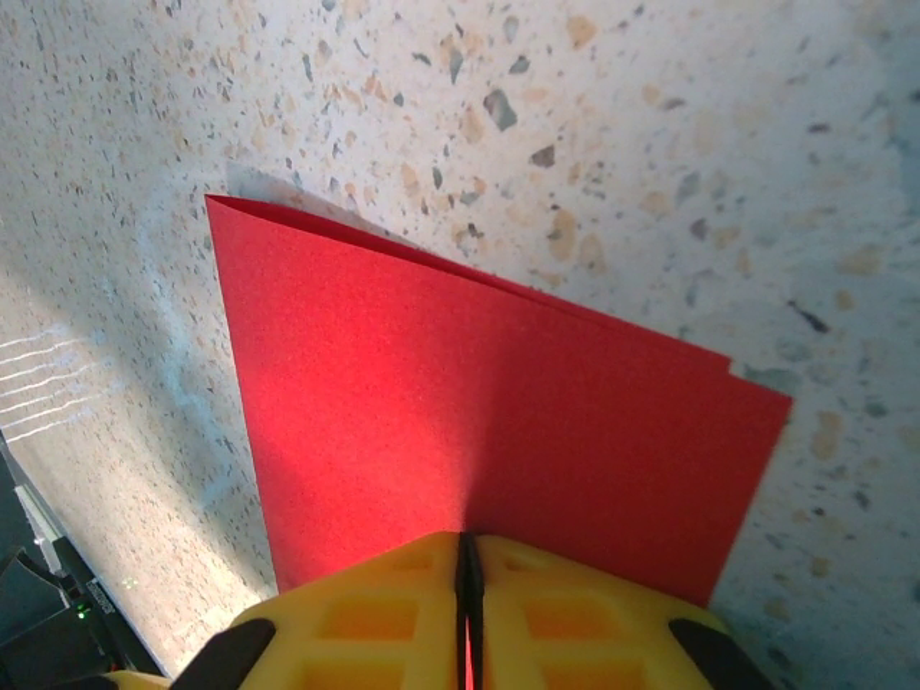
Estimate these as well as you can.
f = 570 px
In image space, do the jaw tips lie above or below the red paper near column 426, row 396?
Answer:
Below.
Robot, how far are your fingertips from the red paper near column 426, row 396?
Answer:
Roughly 0.030 m.
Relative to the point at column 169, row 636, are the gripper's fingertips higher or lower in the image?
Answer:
Higher.
